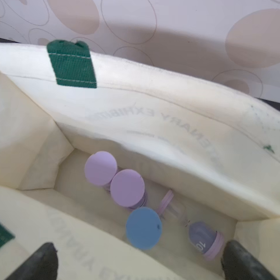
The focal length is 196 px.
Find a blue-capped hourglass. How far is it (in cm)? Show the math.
Position in the image: (144, 231)
Opposite edges: (126, 220), (161, 235)
Size in pixels = √((161 − 126)² + (235 − 220)²) = 38 px
Actual size ≈ 4.3 cm
Depth = focal length × actual size ÷ size in pixels = 196 × 4.3 ÷ 38 = 22.2 cm
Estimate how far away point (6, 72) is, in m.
0.186
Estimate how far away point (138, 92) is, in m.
0.174
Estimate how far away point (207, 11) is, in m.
0.291
